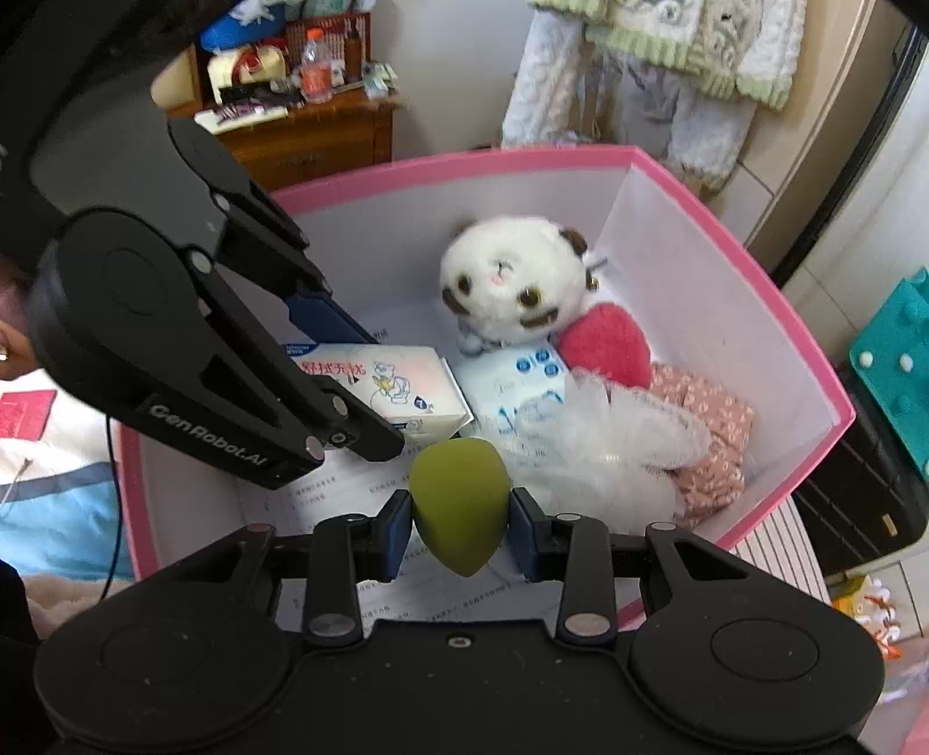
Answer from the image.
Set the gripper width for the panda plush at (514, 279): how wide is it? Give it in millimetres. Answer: approx. 73 mm
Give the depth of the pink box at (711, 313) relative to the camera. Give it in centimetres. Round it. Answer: approx. 22 cm
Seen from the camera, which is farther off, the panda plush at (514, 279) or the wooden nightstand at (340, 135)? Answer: the wooden nightstand
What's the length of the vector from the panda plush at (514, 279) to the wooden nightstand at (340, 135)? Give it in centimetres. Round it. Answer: approx. 84 cm
